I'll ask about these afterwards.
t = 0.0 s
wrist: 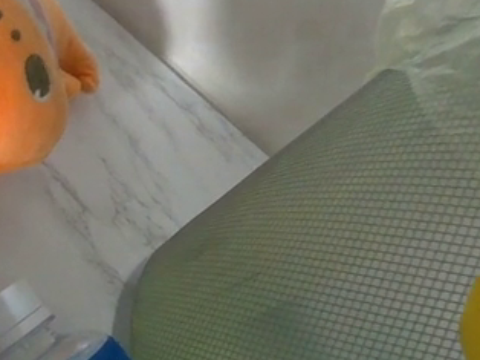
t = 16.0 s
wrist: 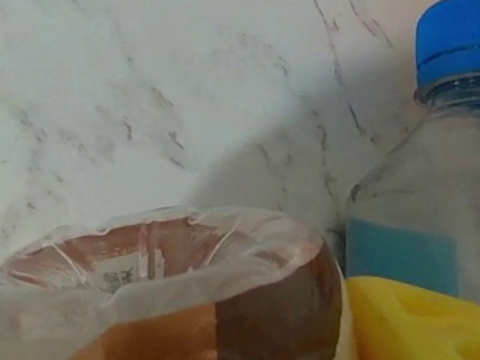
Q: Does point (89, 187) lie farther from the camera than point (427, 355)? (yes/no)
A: yes
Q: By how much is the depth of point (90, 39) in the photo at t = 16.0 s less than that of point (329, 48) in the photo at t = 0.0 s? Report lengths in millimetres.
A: 449 mm
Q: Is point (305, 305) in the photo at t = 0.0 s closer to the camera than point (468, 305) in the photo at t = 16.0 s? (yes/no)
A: no
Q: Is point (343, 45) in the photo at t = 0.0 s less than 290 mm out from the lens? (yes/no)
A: no
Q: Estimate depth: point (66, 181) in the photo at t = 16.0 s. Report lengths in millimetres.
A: about 122 mm
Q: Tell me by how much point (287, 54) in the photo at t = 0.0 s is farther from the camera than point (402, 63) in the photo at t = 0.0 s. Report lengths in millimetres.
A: about 312 mm
